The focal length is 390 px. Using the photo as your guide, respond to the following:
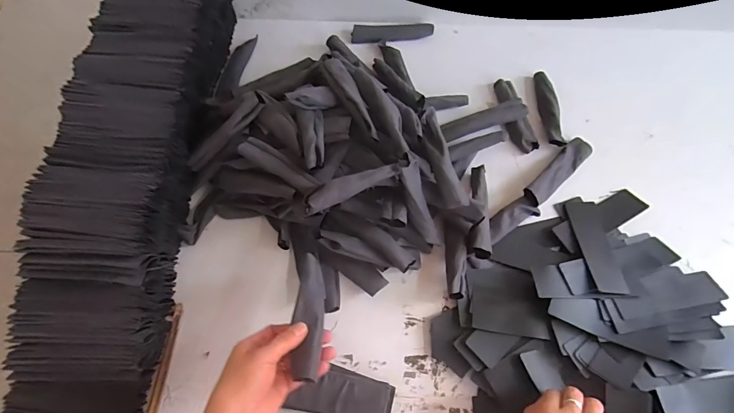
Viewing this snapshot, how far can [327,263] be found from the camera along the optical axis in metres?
0.570

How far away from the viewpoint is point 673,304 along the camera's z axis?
20.45 inches

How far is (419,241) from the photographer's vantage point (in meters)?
0.586

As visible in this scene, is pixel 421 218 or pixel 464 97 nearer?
pixel 421 218

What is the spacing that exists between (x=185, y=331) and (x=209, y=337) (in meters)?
0.036

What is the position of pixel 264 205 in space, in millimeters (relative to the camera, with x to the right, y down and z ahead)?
(-150, -2, 574)

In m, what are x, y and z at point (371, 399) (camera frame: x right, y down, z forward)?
(0.005, 0.239, 0.489)

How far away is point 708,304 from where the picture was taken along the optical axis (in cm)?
52.5

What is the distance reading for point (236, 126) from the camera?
21.55 inches

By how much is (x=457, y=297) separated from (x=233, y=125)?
390 millimetres

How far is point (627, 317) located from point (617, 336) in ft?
0.099

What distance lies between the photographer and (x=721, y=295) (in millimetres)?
528

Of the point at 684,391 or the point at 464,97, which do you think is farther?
the point at 464,97

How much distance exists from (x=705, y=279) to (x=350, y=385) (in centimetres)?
50.7

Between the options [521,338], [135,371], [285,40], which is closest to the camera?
[135,371]

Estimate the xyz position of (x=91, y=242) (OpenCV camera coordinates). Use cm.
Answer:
(-33.3, 4.3, 47.7)

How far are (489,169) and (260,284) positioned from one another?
15.52 inches

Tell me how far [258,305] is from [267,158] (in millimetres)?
212

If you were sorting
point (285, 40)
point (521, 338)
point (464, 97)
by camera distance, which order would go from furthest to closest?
1. point (285, 40)
2. point (464, 97)
3. point (521, 338)

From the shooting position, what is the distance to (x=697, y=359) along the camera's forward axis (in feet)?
1.661

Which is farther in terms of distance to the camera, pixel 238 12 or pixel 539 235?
pixel 238 12

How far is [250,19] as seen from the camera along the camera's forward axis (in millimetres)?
769

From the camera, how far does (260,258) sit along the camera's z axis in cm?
59.3
